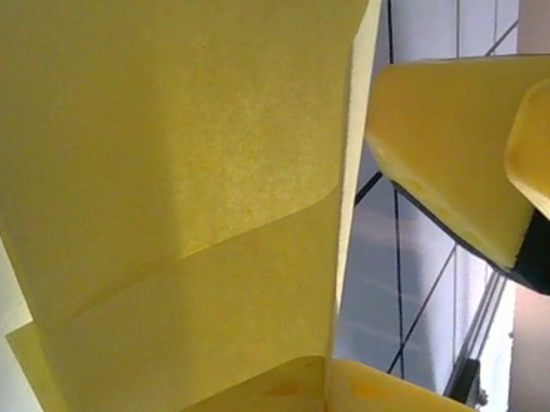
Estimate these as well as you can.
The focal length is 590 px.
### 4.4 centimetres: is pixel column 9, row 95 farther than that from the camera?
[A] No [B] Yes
[B]

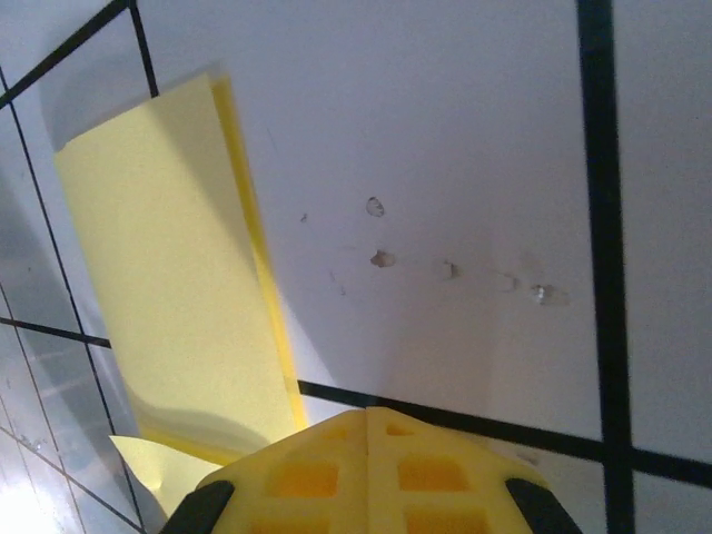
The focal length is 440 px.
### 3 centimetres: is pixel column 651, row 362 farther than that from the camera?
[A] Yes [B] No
[A]

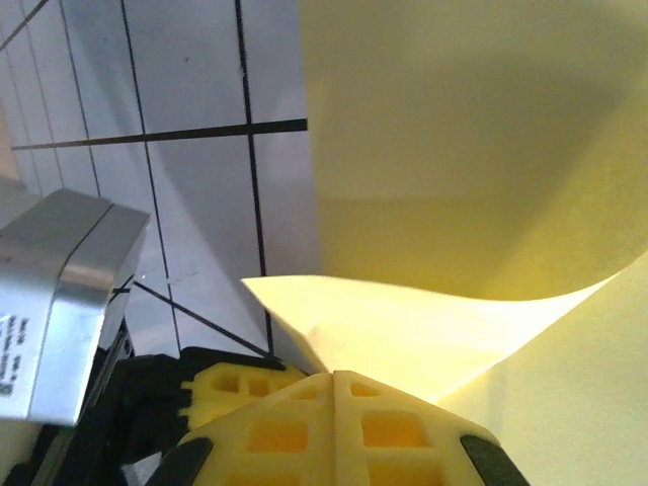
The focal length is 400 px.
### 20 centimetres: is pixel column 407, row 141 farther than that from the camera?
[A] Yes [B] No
[B]

